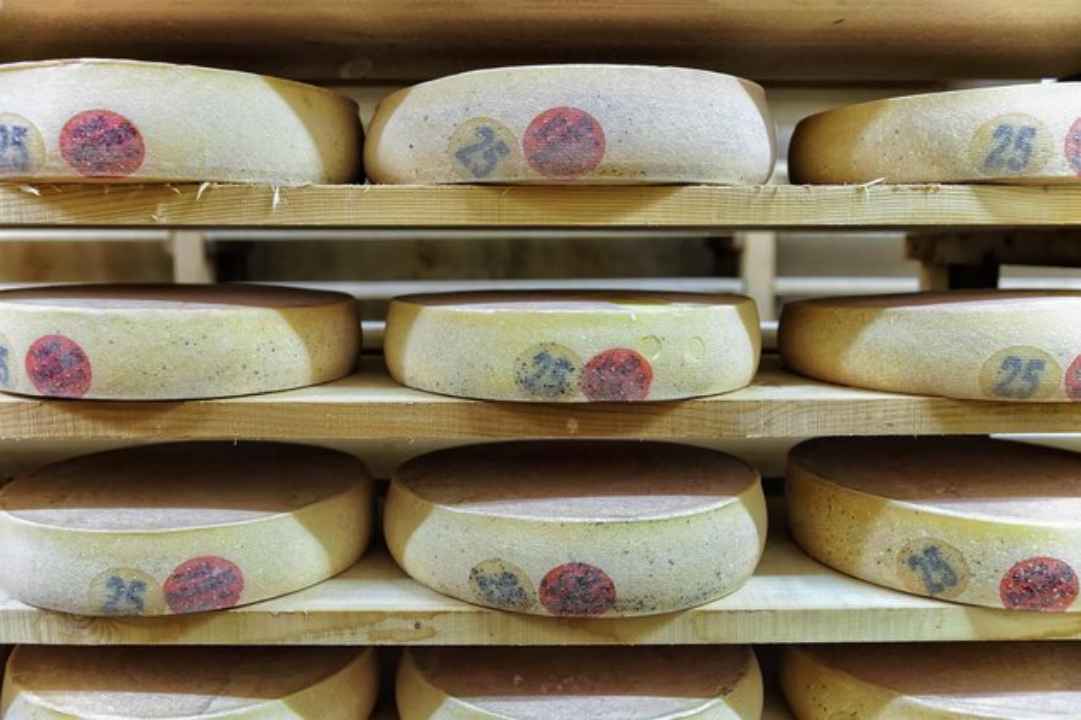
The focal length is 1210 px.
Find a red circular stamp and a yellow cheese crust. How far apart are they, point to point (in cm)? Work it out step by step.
Red circular stamp: at (102, 144), depth ≈ 93.3 cm
Yellow cheese crust: at (572, 130), depth ≈ 94.6 cm
Gap across the image ≈ 36.3 cm
Depth gap = 94.6 - 93.3 = 1.3 cm
Total distance = √(gap across the image² + depth gap²) = √(36.3² + 1.3²) = 36.3 cm
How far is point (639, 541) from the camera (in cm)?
98.6
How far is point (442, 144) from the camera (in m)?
0.973
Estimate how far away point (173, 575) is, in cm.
98.9
